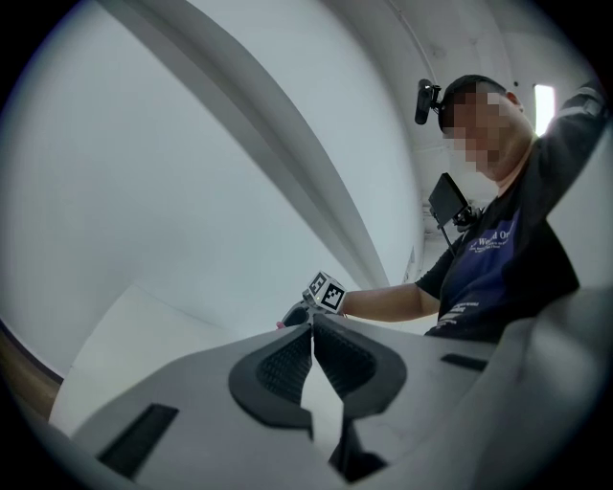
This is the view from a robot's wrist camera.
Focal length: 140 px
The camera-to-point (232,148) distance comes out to 0.41 m.
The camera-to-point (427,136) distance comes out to 1.19 m.
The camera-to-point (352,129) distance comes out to 0.56 m.
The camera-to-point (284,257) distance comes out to 0.61 m.
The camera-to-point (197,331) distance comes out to 0.37 m.
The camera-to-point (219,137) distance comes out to 0.38 m.
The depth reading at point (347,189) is 0.56 m.
